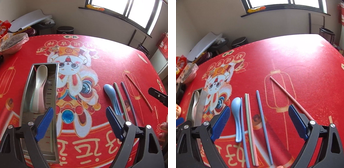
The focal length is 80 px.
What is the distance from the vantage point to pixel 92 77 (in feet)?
0.94

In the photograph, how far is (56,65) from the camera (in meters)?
0.24

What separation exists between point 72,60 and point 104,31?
112.2 cm

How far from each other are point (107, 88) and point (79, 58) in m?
0.18

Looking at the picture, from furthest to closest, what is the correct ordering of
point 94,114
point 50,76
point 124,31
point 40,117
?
point 124,31 → point 50,76 → point 94,114 → point 40,117

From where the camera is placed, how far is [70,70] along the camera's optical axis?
0.29 m

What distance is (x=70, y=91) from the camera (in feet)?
0.80

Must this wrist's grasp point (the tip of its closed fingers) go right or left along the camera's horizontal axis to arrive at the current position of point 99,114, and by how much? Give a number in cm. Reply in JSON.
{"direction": "right", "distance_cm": 5.4}

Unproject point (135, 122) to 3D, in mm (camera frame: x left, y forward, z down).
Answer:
(-187, 217, 134)

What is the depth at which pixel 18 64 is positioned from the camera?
26.3cm

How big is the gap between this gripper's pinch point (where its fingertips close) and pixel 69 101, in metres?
0.10

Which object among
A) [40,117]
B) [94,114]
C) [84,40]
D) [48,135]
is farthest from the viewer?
[84,40]

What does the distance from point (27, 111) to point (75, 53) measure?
1.022ft

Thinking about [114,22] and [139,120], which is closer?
[139,120]

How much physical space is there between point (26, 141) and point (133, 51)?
0.74 metres

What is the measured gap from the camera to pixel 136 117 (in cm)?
22.9

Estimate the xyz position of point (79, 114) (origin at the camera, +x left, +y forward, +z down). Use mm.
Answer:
(11, 210, 85)

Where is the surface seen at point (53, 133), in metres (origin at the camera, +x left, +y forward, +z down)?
(0.062, 0.136, 0.105)

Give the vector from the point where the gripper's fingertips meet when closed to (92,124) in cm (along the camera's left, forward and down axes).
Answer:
(-3.1, 7.0, 7.3)

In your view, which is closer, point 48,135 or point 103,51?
point 48,135

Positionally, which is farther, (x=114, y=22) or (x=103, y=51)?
(x=114, y=22)

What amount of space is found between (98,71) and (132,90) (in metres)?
0.17

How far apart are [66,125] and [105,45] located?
473 millimetres

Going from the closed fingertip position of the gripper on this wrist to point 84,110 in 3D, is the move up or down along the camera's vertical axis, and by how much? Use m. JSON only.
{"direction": "down", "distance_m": 0.038}

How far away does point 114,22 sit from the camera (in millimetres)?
912

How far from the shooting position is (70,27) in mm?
902

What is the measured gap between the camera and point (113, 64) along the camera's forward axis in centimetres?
36.0
